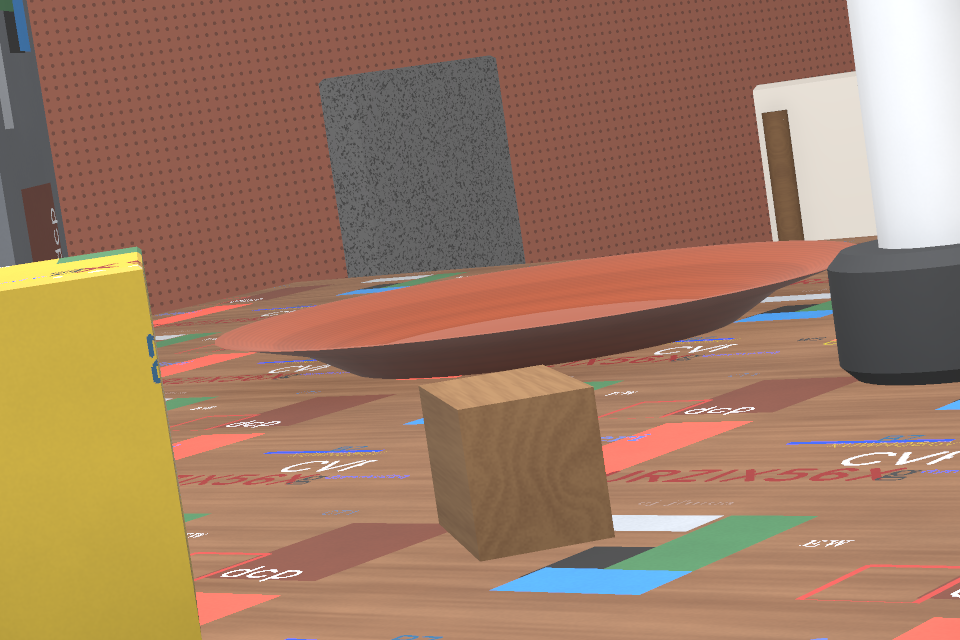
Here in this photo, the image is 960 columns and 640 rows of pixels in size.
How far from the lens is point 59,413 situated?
449 millimetres

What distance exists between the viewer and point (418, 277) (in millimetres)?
1239

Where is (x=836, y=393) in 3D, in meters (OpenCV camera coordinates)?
(0.095, 0.019, 0.651)

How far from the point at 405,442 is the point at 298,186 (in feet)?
12.919

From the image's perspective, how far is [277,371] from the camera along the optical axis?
2.961 feet

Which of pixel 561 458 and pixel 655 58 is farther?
pixel 655 58

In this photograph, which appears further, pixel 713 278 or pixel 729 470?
pixel 713 278

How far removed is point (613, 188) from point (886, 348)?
436.8 centimetres

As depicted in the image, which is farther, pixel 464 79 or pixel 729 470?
pixel 464 79

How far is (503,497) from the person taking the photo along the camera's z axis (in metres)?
0.497

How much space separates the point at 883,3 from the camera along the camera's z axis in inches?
25.36

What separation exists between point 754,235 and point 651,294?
431.9 centimetres

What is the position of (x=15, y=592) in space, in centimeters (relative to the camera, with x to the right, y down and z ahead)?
(-8.5, 5.0, 45.1)

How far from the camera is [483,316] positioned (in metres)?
0.937

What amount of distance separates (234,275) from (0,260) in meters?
3.852

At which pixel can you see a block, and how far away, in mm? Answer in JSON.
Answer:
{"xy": [517, 461], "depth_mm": 497}

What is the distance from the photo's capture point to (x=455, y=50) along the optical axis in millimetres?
4786

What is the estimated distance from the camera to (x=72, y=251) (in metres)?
4.337
